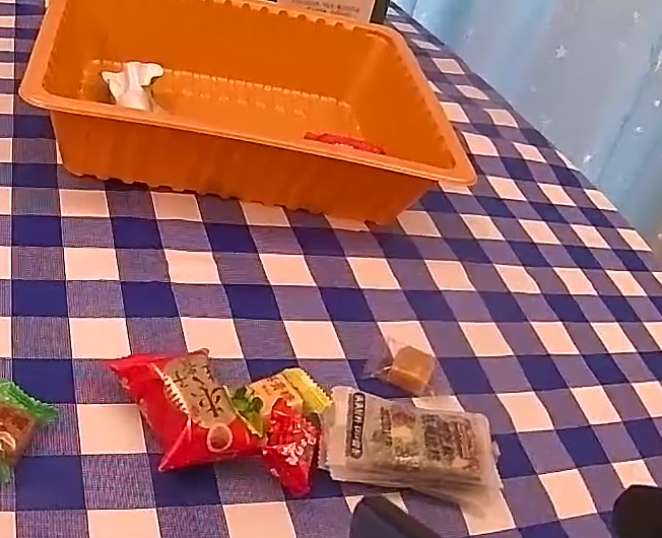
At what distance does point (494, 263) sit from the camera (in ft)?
1.692

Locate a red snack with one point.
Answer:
(343, 141)

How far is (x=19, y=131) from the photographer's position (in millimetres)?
463

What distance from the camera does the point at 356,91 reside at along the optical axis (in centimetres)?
61.2

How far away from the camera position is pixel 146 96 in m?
0.486

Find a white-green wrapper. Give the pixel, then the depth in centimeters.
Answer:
[130, 83], 49.4 centimeters

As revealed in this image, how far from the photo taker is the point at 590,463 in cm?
39.2

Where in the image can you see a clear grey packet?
(409, 447)

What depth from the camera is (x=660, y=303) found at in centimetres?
55.2

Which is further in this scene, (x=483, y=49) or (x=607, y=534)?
(x=483, y=49)

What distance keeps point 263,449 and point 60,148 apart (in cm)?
22.9

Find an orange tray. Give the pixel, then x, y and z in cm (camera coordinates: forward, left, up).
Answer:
(419, 178), at (46.8, -5.6, 5.6)

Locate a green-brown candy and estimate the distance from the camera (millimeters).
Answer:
[5,428], 276 millimeters

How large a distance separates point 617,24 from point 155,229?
853 millimetres

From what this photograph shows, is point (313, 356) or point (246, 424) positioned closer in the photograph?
point (246, 424)

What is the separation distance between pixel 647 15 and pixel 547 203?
57.6cm

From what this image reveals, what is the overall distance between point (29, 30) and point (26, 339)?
36.8 centimetres

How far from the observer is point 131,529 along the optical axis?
27.6 cm

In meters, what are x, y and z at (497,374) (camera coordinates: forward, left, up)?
(0.424, -0.097, -0.058)

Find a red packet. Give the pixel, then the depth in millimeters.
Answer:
(191,411), 297 millimeters

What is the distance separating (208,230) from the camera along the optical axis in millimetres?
441

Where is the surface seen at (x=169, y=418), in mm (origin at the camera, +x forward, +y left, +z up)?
(299, 65, -61)

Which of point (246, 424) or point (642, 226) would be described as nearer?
point (246, 424)
